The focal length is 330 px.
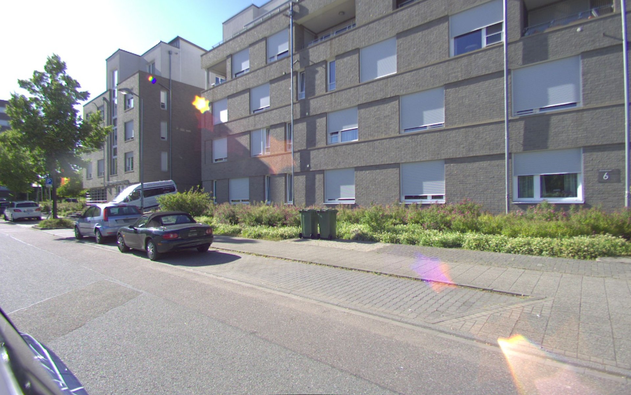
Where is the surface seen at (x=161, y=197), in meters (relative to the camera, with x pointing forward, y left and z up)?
(21.37, 9.72, -0.09)

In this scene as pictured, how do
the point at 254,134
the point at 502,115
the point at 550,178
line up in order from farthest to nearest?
the point at 254,134, the point at 502,115, the point at 550,178

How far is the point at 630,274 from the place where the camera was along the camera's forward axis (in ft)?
19.2

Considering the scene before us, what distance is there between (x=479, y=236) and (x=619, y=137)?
590 centimetres

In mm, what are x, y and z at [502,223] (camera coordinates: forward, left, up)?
(10298, -6025, -807)

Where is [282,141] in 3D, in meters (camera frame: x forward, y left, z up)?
(20.23, 1.77, 3.31)

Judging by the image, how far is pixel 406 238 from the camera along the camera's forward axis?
33.8 feet

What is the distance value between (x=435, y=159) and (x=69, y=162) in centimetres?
2135

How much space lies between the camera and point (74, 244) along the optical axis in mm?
12263

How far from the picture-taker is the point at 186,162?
32.7m

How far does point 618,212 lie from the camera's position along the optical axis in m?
9.47

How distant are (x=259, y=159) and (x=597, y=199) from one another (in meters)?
16.9

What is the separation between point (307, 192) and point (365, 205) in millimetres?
3890

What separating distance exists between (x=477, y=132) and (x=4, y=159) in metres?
36.0

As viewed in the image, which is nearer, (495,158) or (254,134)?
(495,158)

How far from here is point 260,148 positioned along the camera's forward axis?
2187 centimetres

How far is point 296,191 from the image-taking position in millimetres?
19471

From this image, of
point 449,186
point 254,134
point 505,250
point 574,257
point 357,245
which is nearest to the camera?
point 574,257

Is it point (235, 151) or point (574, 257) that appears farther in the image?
point (235, 151)

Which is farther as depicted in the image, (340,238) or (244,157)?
(244,157)

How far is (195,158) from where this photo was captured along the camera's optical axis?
33590mm

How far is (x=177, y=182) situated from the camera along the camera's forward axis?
31992mm

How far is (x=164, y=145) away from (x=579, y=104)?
1202 inches
